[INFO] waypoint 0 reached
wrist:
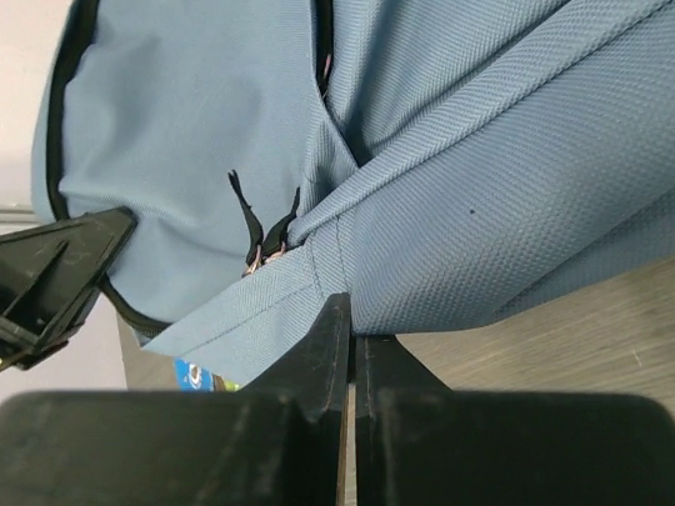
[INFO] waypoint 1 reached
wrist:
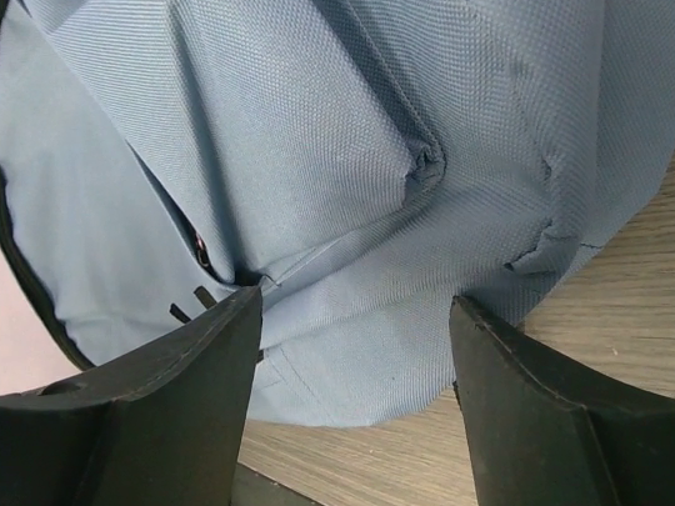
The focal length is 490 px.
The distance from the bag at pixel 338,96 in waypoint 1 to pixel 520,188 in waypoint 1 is 0.051m.
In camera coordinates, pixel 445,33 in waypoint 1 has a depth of 0.102m.
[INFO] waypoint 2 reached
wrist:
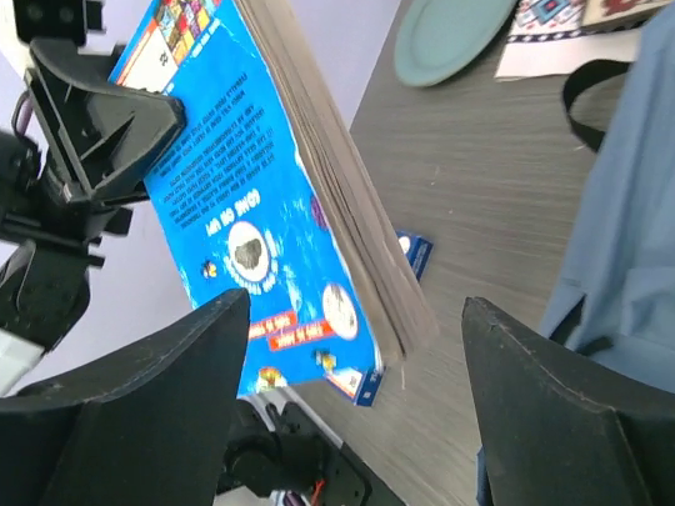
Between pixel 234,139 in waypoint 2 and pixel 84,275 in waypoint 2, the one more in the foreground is pixel 234,139 in waypoint 2.
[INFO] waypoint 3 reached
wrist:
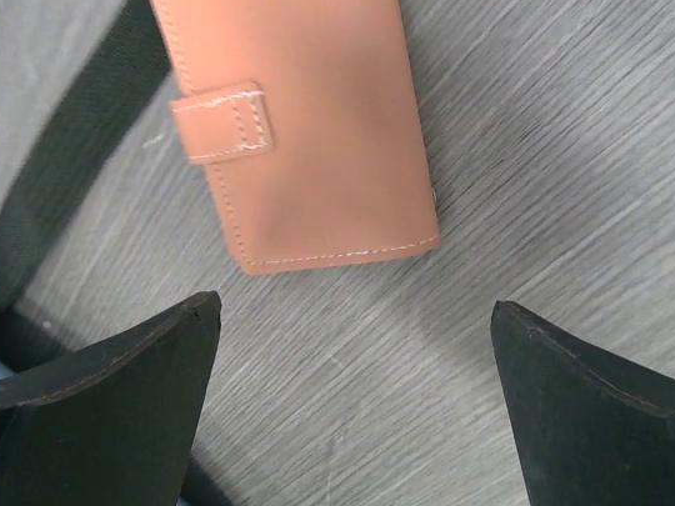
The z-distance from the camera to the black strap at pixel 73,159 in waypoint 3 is 0.209m.
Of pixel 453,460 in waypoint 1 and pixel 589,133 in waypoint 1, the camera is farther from pixel 453,460 in waypoint 1.
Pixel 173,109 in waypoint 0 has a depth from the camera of 0.288m.
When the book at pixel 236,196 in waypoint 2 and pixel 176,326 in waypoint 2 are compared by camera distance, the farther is the book at pixel 236,196 in waypoint 2.
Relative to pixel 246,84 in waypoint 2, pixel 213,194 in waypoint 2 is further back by 0.036m.
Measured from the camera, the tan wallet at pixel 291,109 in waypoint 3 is 0.145m away.
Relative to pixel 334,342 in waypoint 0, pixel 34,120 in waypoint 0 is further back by 0.656m.
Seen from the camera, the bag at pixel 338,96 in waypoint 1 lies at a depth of 0.125m.
